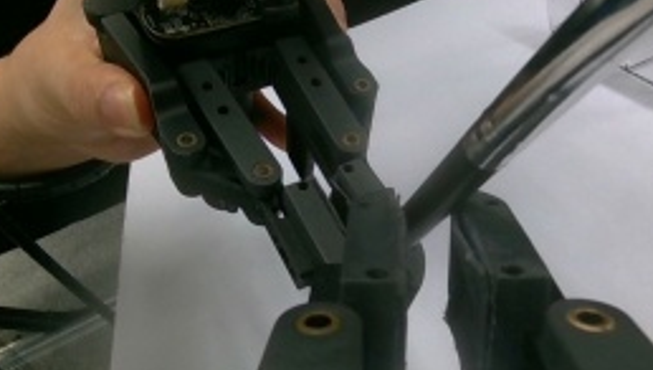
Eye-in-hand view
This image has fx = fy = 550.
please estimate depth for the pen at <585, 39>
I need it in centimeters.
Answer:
5.8
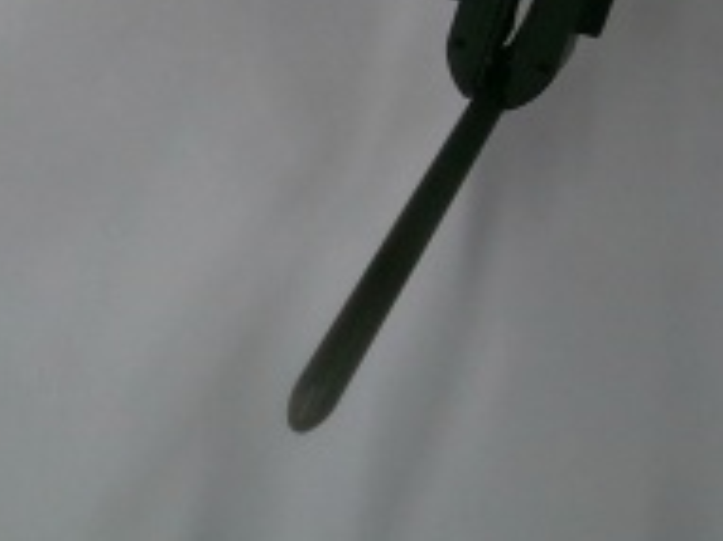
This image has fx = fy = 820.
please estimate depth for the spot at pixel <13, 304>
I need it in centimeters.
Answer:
20.3
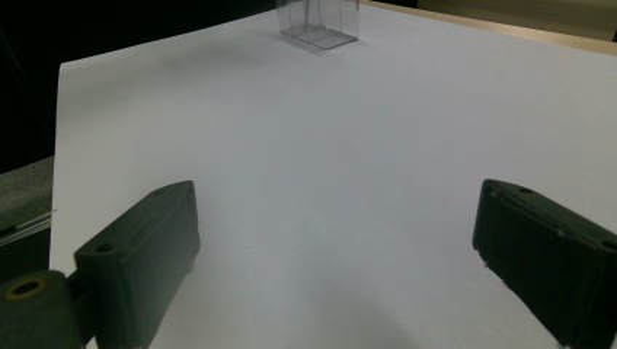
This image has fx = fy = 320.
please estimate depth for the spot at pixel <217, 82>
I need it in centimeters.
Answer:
37.5
